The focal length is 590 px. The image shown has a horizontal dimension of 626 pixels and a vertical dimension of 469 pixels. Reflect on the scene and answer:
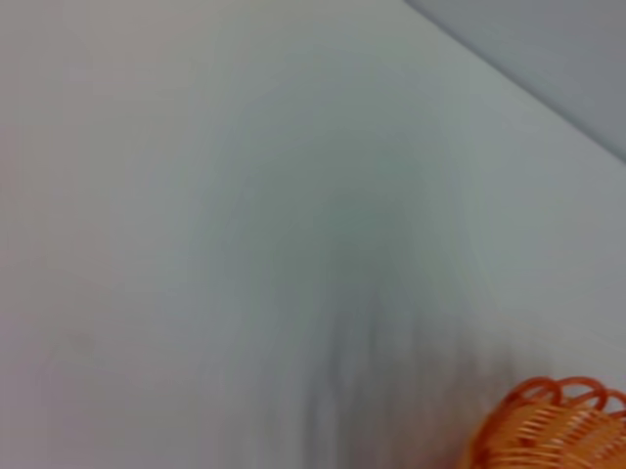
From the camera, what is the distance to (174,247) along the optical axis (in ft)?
0.675

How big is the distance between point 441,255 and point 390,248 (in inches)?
1.38

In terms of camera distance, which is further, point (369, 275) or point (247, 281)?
point (369, 275)

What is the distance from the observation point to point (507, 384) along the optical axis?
0.969 feet

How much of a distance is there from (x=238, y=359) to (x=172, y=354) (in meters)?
0.025

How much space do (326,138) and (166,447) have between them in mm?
147

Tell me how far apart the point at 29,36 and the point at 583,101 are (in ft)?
1.121

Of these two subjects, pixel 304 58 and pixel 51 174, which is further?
pixel 304 58

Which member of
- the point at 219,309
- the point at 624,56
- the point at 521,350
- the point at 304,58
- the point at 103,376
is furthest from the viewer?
the point at 624,56

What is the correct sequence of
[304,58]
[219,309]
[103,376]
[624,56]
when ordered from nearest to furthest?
[103,376] → [219,309] → [304,58] → [624,56]

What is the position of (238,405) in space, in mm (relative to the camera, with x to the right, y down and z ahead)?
(-23, 57, 203)

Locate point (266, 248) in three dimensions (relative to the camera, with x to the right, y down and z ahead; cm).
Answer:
(-1.5, 0.4, 22.9)

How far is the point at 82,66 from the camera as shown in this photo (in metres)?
0.205

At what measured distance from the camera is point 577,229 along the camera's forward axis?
0.387m

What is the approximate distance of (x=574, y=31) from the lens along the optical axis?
13.55 inches

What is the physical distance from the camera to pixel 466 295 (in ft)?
0.971

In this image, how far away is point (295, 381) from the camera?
8.66 inches

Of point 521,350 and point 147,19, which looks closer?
point 147,19

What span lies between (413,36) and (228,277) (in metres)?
0.194

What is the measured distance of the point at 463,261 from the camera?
0.994ft

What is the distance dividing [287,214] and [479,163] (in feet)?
0.482

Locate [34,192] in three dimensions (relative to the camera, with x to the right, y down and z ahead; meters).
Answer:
(-0.083, -0.013, 0.183)

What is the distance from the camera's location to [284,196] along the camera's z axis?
0.243 meters
